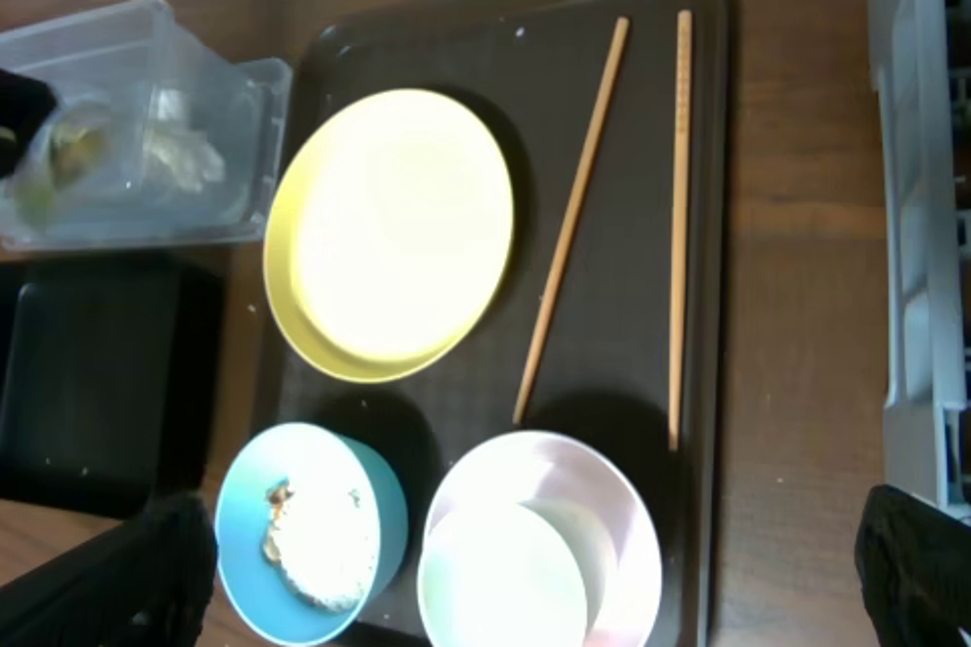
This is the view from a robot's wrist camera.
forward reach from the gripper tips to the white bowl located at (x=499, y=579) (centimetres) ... 12.8
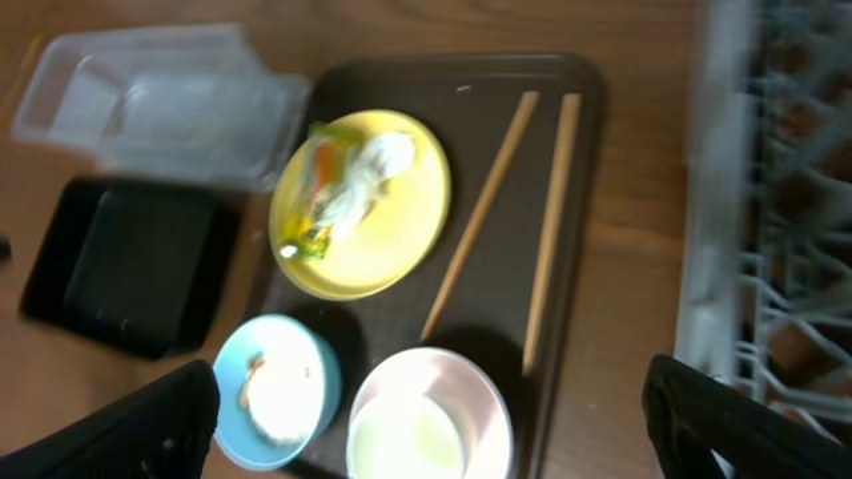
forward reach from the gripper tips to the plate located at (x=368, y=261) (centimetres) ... 28.8
